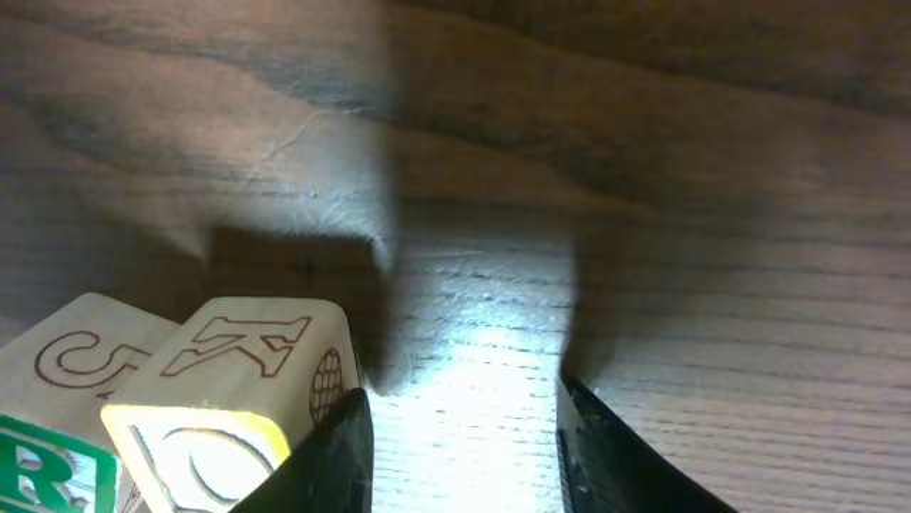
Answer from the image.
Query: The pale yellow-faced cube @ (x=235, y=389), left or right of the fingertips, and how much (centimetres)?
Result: Probably 3.3 centimetres to the left.
